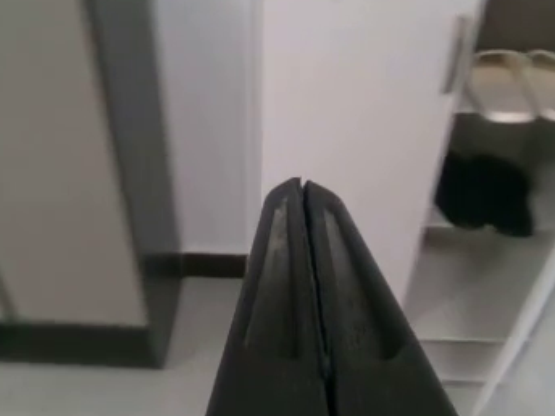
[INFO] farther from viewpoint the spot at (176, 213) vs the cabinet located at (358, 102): spot at (176, 213)
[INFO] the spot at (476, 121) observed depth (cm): 93.3
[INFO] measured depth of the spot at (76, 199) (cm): 73.1
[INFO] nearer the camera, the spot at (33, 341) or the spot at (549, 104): spot at (549, 104)
